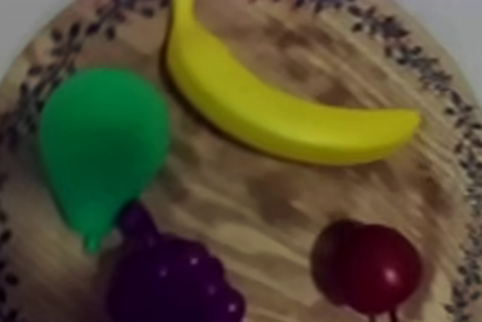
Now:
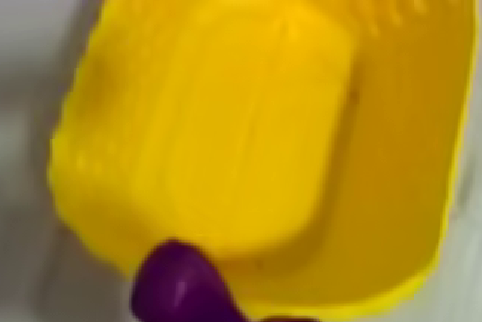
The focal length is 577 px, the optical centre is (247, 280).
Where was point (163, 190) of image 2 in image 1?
out of view
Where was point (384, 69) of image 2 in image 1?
out of view
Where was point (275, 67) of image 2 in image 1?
out of view
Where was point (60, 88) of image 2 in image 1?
out of view
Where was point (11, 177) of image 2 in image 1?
out of view
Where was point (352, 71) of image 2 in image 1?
out of view
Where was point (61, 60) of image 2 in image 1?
out of view
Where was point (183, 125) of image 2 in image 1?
out of view
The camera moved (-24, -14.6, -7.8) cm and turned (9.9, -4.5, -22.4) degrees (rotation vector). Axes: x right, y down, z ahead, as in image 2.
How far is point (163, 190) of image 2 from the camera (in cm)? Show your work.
Match in image 1: out of view, so can't triangulate
Estimated depth ≈ 36.5 cm
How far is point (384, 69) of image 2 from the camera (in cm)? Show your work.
Match in image 1: out of view, so can't triangulate
Estimated depth ≈ 36.2 cm
